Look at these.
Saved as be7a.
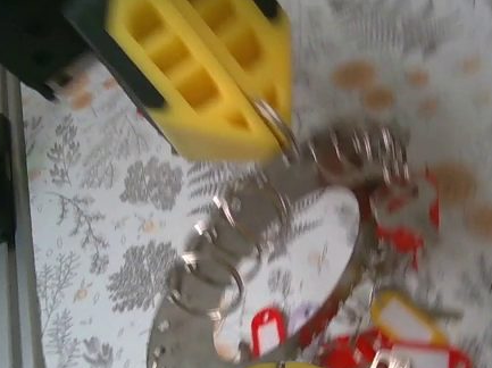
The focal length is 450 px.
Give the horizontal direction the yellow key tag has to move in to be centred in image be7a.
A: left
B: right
A: left
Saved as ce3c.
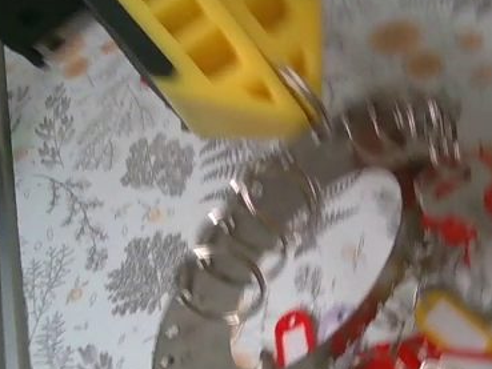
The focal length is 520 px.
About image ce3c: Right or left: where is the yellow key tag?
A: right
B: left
A: right
